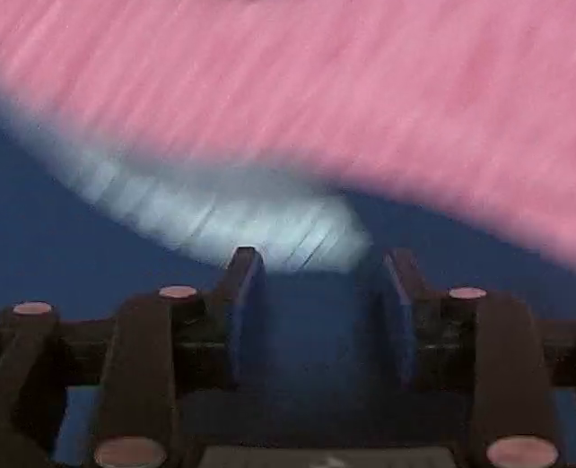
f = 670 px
the spot at x=91, y=71 further from lens than the spot at x=13, y=388
Write 1 for yes and 0 for no.
Answer: 1
From this vantage point, how far off is the spot at x=377, y=153, in cm? Number only.
Answer: 21.9
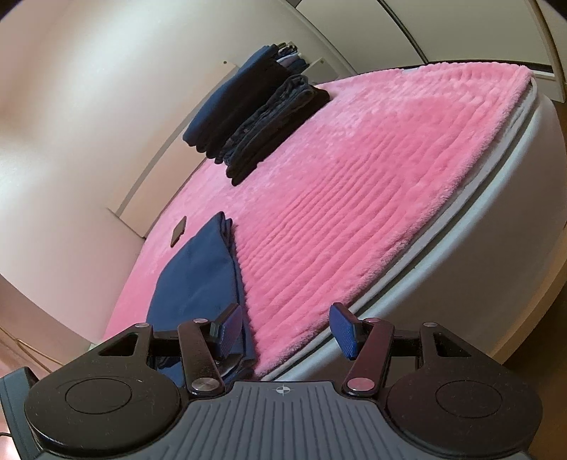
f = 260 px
the spot at x=291, y=188 further from lens than the spot at x=151, y=217
Write 1 for yes and 0 for no.
Answer: 0
From this vantage point, how far off is the spot at x=384, y=237, in cm? Number only.
Answer: 18.0
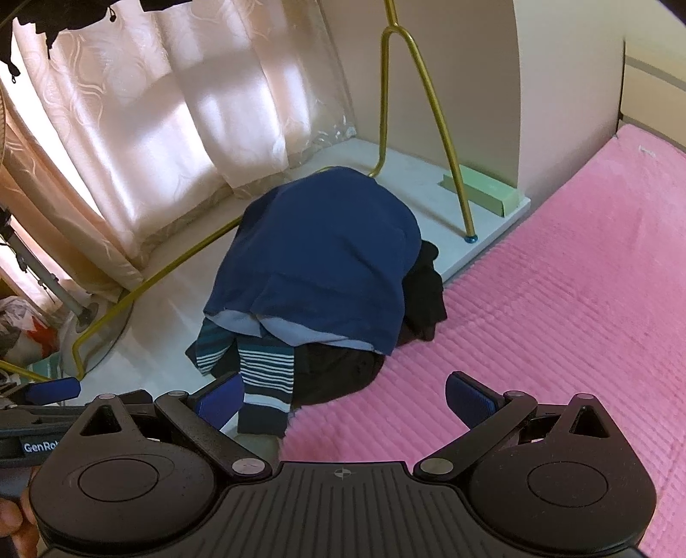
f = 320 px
the spot at x=173, y=266 further from lens than the spot at x=293, y=238
Write 1 for yes and 0 for no.
Answer: 1
From this vantage point, how far off is the spot at x=449, y=45, in cm? Number only.
Answer: 48.2
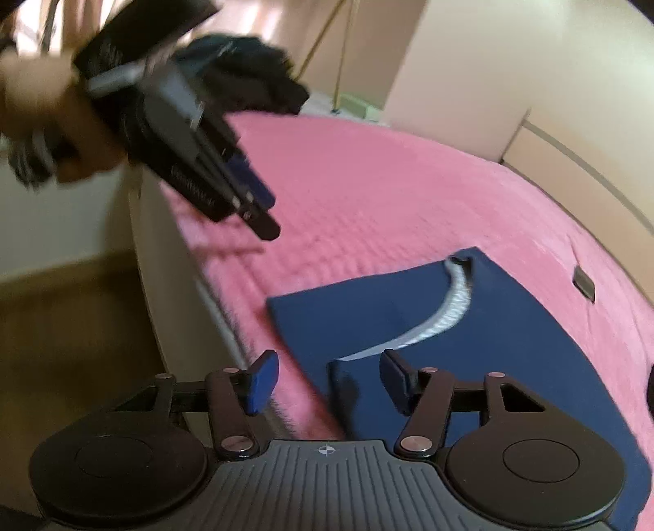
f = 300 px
From this vantage point, how far off is the spot at x=65, y=235, in cm? Number only.
Answer: 71.9
